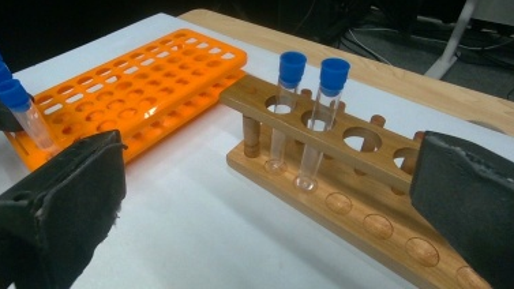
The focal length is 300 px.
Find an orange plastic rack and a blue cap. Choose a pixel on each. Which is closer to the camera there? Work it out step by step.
Orange plastic rack: pixel (143, 93), depth ≈ 30.0 cm
Blue cap: pixel (292, 59), depth ≈ 18.5 cm
Depths: 18.5 < 30.0
Closer: blue cap
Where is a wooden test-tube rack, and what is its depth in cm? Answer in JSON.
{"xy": [356, 203], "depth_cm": 22.7}
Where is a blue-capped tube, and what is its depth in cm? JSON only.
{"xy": [334, 66], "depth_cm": 17.1}
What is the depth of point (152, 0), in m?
1.337
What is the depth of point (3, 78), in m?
0.200
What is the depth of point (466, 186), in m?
0.069
